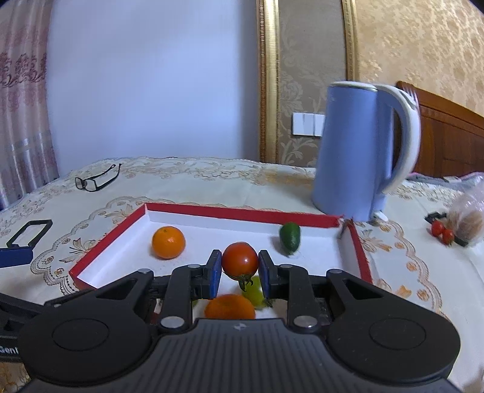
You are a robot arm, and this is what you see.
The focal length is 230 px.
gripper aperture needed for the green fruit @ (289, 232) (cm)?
2.6 cm
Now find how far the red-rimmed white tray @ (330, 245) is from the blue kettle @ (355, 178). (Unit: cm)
12.3 cm
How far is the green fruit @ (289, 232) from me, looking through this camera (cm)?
28.2 cm
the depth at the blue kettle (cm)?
33.3 cm
